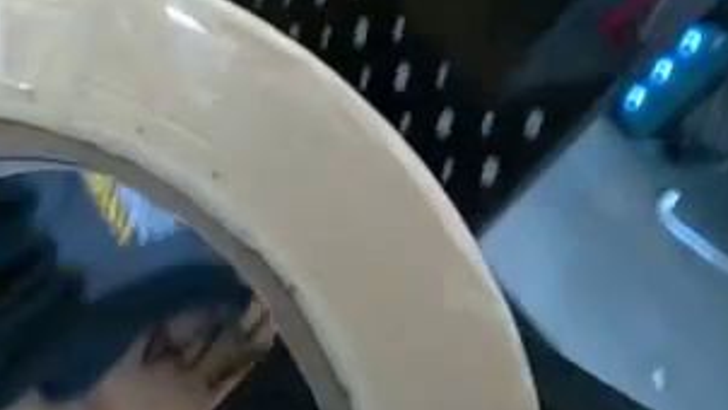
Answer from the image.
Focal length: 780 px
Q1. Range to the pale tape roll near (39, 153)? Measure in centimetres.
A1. 7.5 centimetres

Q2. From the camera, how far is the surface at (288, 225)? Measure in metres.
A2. 0.072 metres

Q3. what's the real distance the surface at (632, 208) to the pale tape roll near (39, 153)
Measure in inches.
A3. 100.7 inches

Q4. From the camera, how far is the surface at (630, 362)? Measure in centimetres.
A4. 191.5 centimetres

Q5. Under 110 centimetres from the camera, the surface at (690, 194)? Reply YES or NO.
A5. NO

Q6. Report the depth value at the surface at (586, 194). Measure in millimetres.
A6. 2395 millimetres

